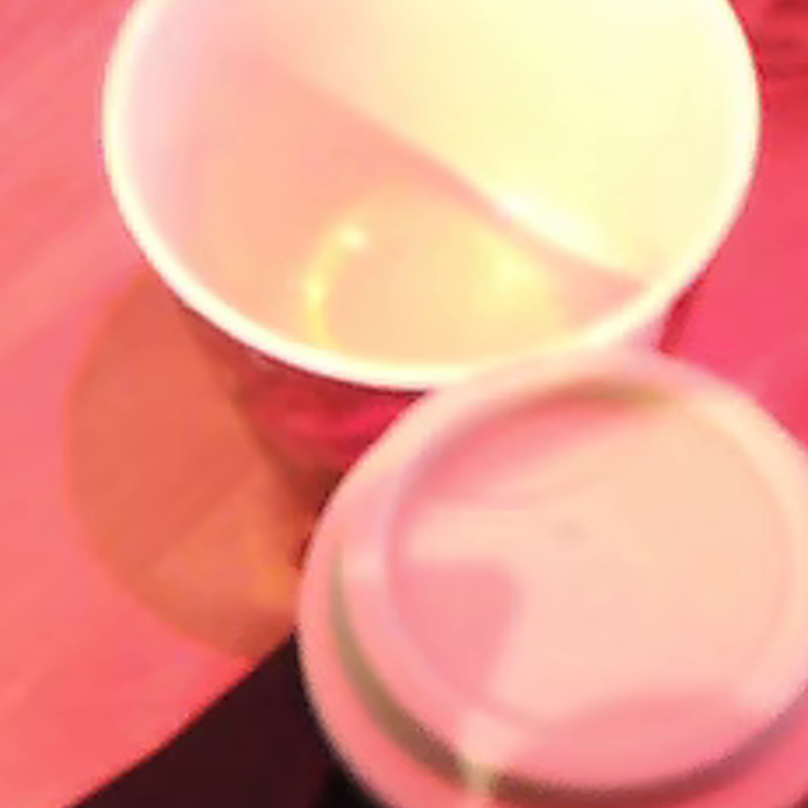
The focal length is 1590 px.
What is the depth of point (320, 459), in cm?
21.1
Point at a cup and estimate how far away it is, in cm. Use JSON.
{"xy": [428, 117], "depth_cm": 25.7}
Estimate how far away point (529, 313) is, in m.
0.26
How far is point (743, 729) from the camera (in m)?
0.09
